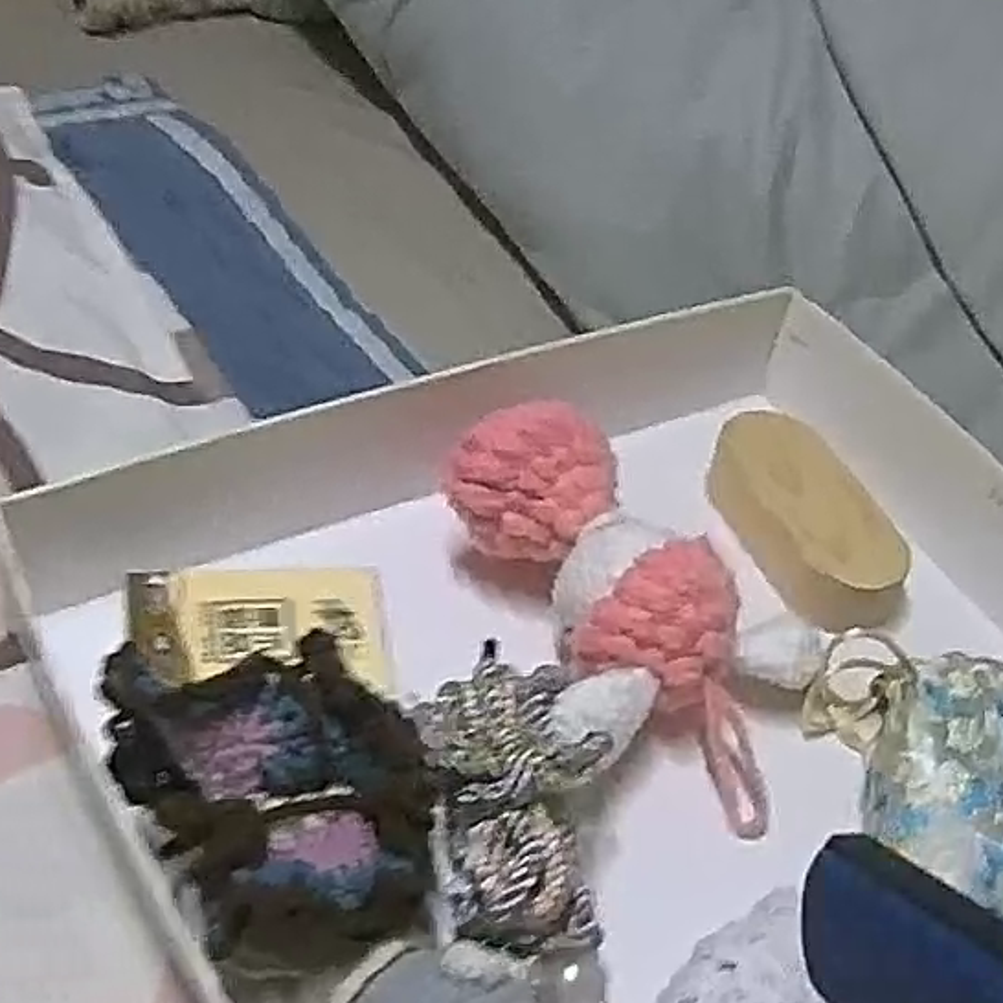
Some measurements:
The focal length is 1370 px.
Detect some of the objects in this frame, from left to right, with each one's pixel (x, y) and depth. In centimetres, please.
- yellow small box: [193, 625], 38.0 cm
- dark crochet pouch: [294, 803], 30.1 cm
- pink white yarn toy: [649, 619], 37.1 cm
- wooden brush: [787, 496], 44.8 cm

